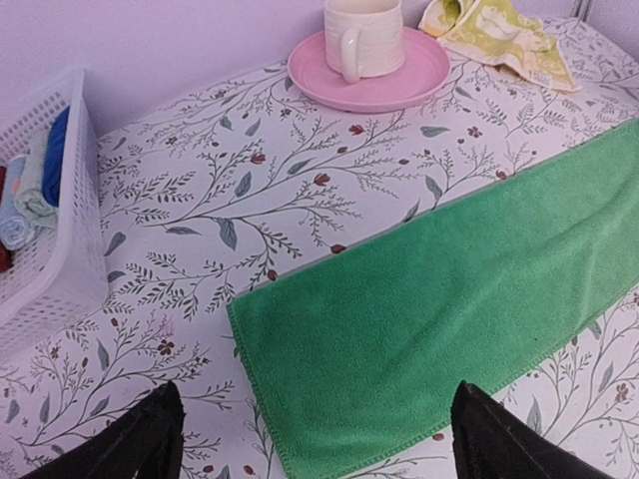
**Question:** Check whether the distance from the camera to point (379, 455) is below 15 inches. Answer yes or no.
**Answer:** yes

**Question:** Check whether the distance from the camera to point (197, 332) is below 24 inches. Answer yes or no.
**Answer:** yes

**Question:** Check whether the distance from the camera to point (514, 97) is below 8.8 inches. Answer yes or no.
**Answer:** no

